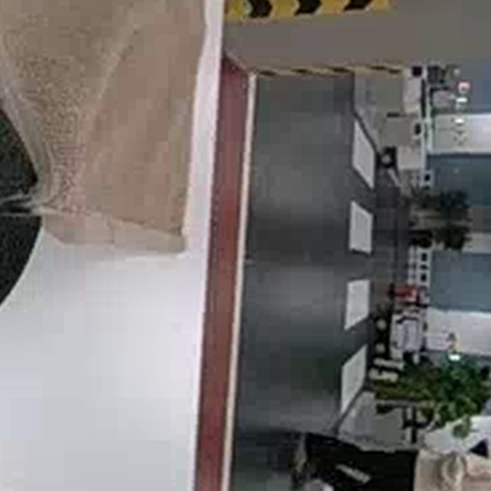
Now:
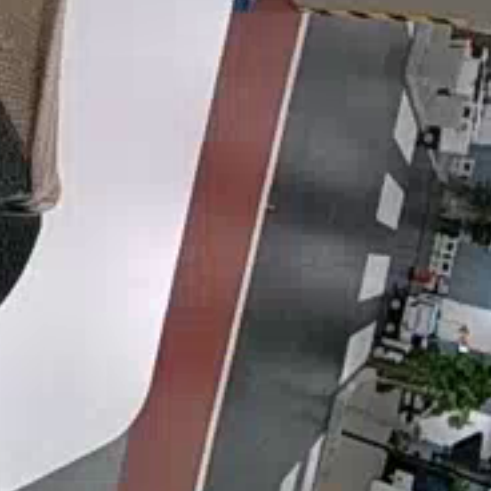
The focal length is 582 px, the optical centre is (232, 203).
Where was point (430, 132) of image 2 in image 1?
[387, 152]
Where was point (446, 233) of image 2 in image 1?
[419, 244]
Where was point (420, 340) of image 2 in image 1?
[411, 355]
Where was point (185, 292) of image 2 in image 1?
hidden
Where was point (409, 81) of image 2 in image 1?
[359, 112]
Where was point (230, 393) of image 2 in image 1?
[237, 449]
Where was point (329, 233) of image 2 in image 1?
[307, 271]
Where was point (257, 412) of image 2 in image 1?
[265, 461]
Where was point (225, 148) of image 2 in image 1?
hidden
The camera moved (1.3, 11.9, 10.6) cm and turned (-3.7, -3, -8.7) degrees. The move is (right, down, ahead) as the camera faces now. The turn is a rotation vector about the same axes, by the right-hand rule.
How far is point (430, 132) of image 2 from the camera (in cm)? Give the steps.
In image 1: (387, 152)
Lens distortion: small
With the camera's turn undone = (387, 152) rotated by (3.7, 3, 8.7) degrees = (430, 140)
Disparity in y = 140 - 132 = 8 px, too small to triangulate
Estimated depth ≈ 860.1 cm
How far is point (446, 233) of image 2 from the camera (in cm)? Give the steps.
In image 1: (419, 244)
Lens distortion: small
With the camera's turn undone = (419, 244) rotated by (3.7, 3, 8.7) degrees = (447, 237)
Disparity in y = 237 - 233 = 4 px, too small to triangulate
Estimated depth ≈ 1302.2 cm
